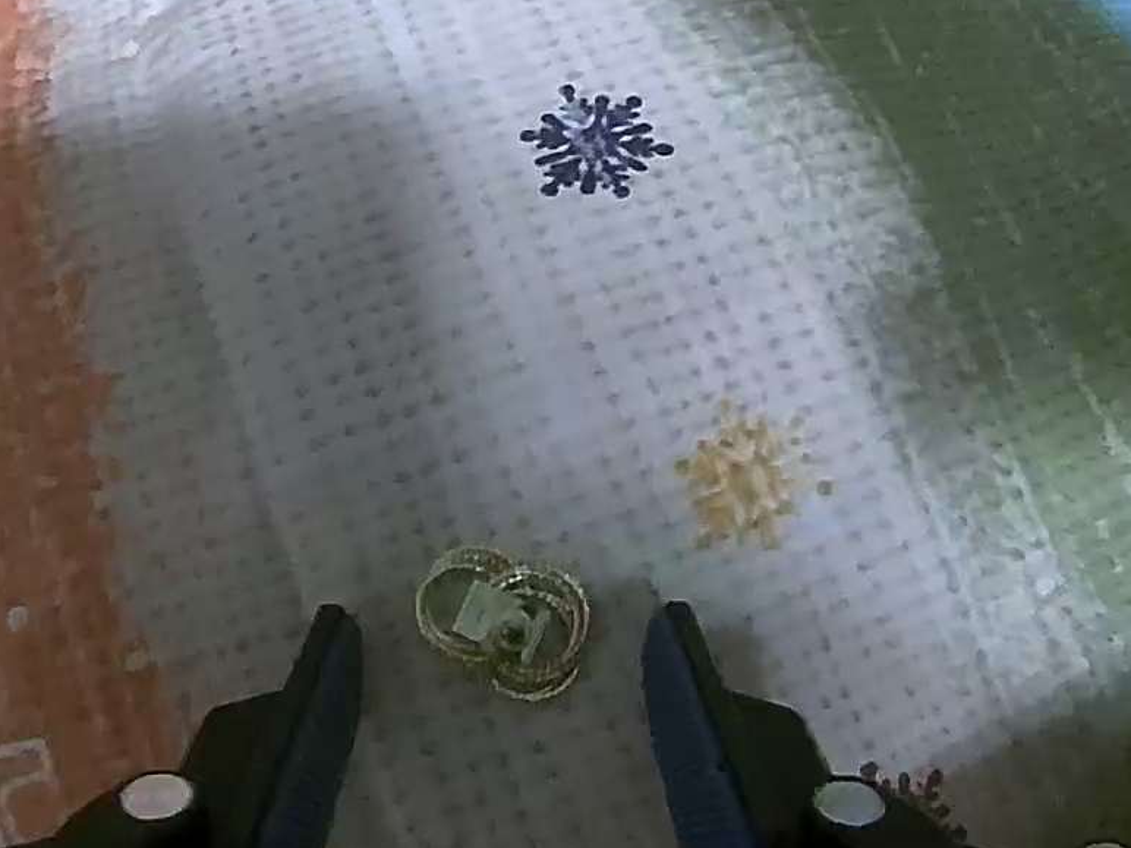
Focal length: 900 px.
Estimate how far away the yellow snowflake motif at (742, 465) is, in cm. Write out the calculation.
Actual size: about 1.9 cm
Edge pixels: (724, 540), (755, 415)
Apparent size = sqrt((755 - 724)^2 + (540 - 415)^2) = 129 px
Distance = focal length * actual size / apparent size = 900 * 1.9 / 129 = 13.3 cm
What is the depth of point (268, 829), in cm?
7.7
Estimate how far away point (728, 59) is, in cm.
14.7
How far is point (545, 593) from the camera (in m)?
0.123
